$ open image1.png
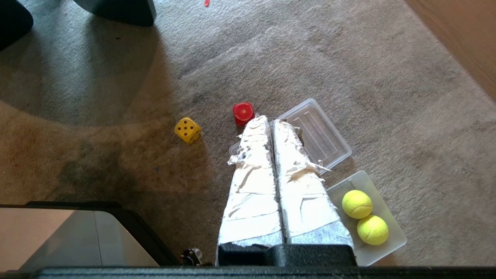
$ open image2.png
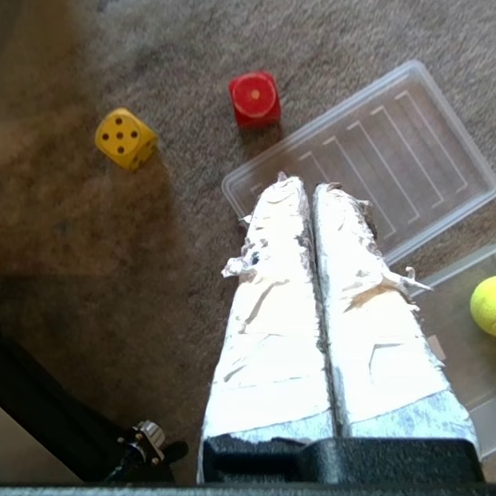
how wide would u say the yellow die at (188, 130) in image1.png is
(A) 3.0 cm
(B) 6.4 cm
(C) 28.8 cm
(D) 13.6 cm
(B)
